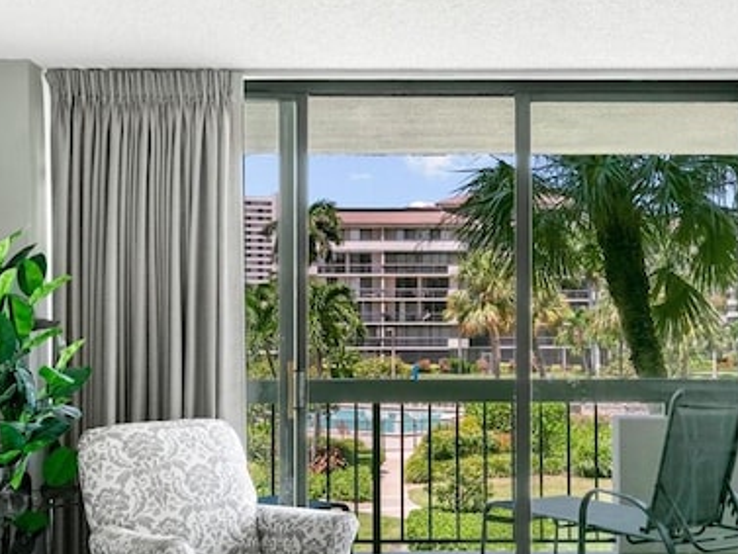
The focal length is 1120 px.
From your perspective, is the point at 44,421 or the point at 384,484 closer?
the point at 44,421

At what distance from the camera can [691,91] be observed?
191 inches

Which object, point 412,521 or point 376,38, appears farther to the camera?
point 412,521

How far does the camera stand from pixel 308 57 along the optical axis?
4571 mm

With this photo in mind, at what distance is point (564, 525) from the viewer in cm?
480

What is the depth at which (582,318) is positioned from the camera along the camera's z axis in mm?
4831

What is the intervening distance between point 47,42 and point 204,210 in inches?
35.2

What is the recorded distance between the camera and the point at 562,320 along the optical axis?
484cm

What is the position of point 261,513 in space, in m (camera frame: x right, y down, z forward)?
(-0.41, 0.90, 4.26)

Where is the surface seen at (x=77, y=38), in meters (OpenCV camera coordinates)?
(-1.09, -0.89, 4.32)

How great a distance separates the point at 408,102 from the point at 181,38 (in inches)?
44.1

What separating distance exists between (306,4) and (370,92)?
3.60ft

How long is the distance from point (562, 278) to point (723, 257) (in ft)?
2.34

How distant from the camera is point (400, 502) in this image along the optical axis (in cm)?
531

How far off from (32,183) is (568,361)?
2363mm

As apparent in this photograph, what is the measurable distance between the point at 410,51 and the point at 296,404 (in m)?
1.59

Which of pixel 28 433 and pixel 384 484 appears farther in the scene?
pixel 384 484

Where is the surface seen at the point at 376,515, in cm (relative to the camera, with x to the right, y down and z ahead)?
(4, 114, 531)

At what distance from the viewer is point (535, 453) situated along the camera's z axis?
4820 mm

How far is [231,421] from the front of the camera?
4748 mm

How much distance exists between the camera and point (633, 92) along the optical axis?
4865 mm
